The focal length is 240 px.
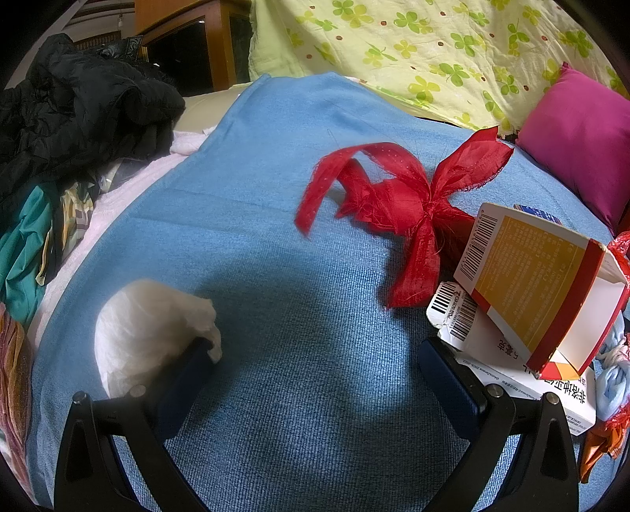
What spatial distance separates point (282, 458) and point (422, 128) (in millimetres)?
497

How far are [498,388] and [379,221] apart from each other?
122mm

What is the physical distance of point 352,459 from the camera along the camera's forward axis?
0.075m

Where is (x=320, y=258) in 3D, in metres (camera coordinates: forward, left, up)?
(0.149, -0.004, 0.007)

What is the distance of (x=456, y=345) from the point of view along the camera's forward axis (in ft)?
0.290

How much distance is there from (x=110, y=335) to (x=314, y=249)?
0.125 m

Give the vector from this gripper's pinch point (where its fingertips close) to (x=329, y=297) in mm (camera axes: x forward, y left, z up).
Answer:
(0, -9, 20)

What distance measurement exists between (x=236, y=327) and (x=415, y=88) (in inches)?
29.40

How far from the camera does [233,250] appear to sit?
0.516ft

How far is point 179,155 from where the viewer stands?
35.8 centimetres

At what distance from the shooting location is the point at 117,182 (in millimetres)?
317

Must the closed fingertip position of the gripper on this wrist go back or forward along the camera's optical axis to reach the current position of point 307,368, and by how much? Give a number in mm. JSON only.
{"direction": "back", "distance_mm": 26}

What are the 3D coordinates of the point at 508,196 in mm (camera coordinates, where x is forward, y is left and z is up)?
(200, -223, 84)

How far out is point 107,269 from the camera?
0.497 feet

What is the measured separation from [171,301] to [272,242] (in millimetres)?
89

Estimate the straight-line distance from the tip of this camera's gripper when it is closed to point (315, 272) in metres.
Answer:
0.035

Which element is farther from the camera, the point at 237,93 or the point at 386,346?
the point at 237,93

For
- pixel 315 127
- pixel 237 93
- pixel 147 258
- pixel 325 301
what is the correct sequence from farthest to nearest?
pixel 237 93
pixel 315 127
pixel 147 258
pixel 325 301

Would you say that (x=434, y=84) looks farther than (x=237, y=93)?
Yes

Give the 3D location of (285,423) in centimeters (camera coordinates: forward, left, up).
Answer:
(8.7, 1.2, -6.5)

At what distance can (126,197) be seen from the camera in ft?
0.864

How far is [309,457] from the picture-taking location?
0.077 meters

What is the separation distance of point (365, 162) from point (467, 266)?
17.3 cm

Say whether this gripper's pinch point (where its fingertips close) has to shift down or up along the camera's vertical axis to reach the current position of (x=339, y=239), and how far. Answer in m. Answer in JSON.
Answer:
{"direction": "up", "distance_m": 0.055}

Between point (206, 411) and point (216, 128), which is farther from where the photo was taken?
point (216, 128)

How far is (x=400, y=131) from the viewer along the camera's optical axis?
0.342m

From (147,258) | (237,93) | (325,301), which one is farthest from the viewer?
(237,93)
